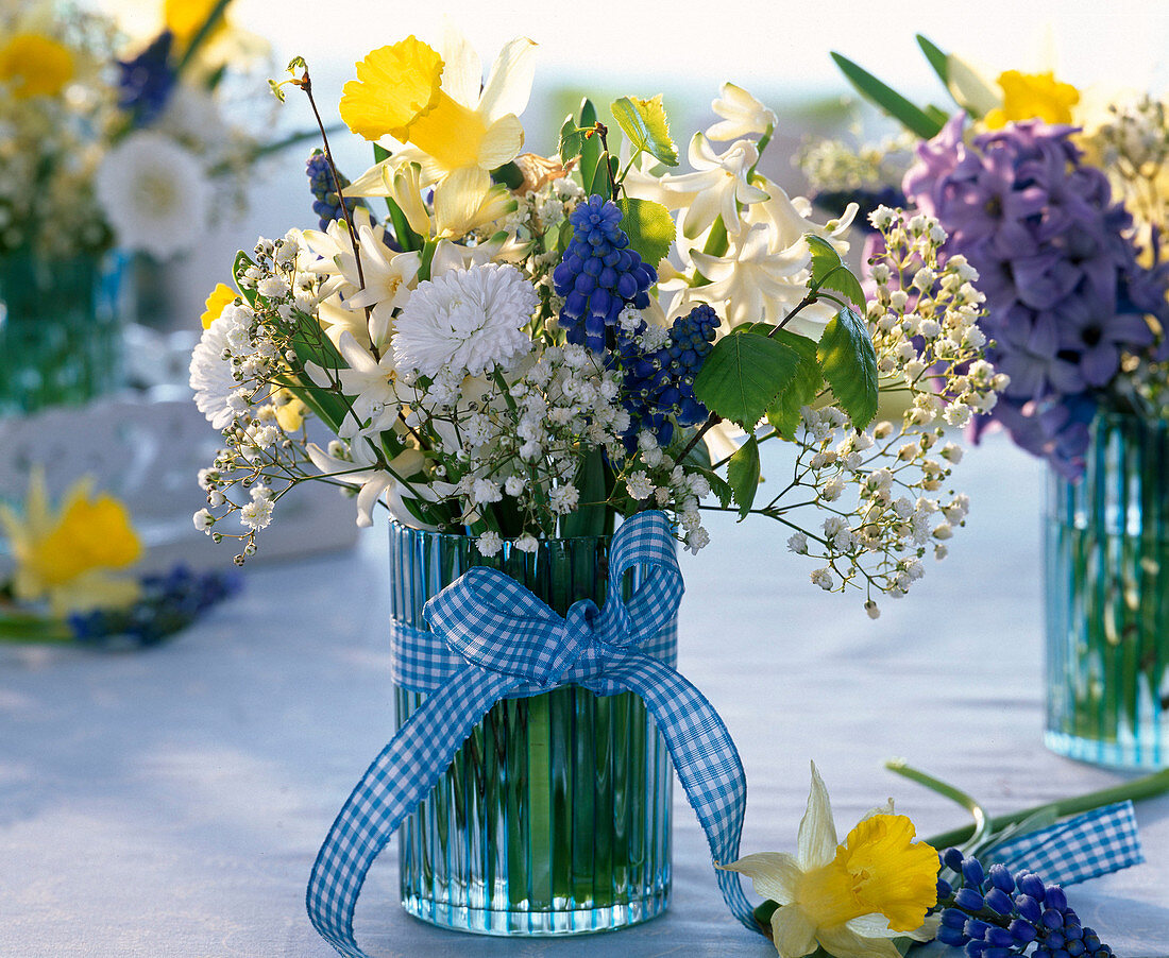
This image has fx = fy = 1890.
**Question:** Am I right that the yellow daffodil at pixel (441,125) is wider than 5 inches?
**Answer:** No.

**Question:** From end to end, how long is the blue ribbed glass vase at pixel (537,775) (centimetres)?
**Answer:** Approximately 11.0 centimetres.

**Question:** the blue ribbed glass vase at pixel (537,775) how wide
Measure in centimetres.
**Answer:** Approximately 7.5 centimetres.

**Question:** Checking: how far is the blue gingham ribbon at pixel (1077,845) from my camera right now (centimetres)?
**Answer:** Approximately 55.6 centimetres.

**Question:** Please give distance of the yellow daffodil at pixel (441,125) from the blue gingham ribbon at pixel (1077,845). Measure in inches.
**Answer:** Approximately 11.0 inches.

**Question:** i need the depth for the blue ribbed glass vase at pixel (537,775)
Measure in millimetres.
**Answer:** Approximately 502 millimetres.

